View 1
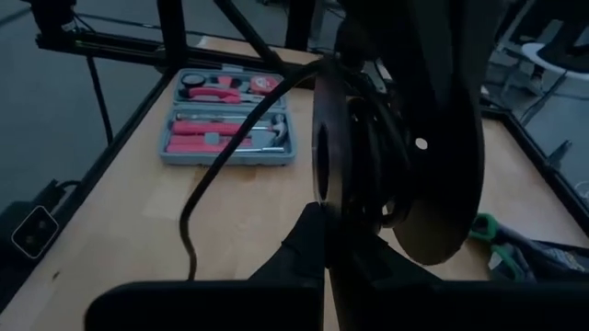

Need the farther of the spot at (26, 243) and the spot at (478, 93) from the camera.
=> the spot at (26, 243)
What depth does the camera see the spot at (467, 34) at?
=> 8.0 centimetres
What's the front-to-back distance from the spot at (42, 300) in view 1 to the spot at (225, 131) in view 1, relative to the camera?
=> 19.3 centimetres
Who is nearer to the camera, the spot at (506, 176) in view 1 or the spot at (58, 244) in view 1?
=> the spot at (58, 244) in view 1
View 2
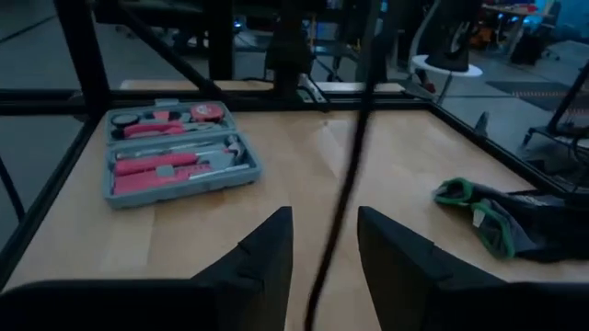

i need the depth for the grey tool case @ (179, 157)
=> 43.4 centimetres
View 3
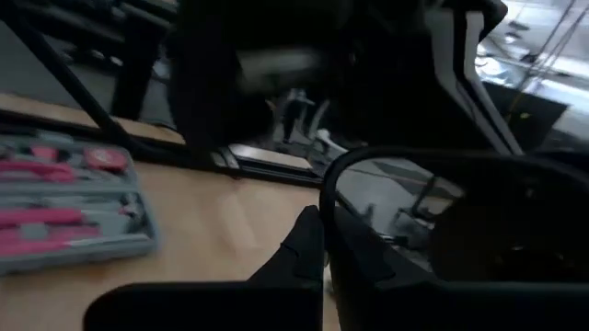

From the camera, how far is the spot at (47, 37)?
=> 74.8 centimetres
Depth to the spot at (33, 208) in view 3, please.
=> 35.5 centimetres
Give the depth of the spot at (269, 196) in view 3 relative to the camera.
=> 67.4 centimetres
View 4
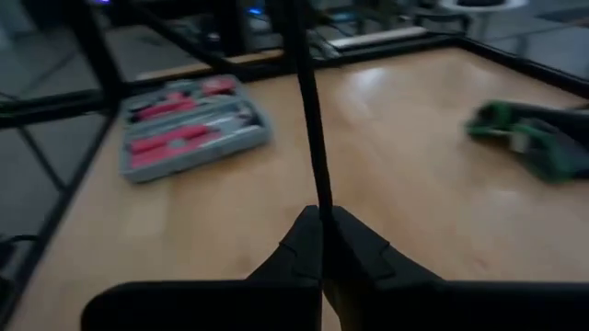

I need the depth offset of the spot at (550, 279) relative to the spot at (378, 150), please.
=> -15.5 centimetres
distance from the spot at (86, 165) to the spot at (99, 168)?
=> 3.1 centimetres
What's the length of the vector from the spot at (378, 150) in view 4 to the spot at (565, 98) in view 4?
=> 31.8 centimetres
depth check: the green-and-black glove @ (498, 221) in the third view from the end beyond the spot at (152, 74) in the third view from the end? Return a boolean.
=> false
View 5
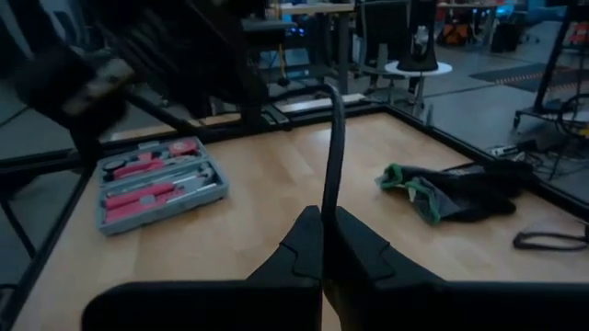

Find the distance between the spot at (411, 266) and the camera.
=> 6.3 centimetres
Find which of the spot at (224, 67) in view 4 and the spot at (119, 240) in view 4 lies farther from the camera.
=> the spot at (224, 67) in view 4
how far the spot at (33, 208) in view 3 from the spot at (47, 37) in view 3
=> 63.0 centimetres
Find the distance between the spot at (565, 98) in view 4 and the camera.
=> 44.8 centimetres
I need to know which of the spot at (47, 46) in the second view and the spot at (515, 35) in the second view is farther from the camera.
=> the spot at (515, 35) in the second view
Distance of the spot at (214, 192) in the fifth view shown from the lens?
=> 49.6 centimetres
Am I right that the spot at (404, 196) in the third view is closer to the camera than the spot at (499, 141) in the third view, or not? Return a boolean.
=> false
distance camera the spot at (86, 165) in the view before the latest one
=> 42.2 centimetres
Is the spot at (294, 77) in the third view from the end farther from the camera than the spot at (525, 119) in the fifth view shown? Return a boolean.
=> false
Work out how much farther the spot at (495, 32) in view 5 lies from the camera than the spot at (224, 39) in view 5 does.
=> 463.5 centimetres
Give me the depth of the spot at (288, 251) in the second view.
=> 8.7 centimetres
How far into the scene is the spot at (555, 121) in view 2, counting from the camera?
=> 254.2 centimetres
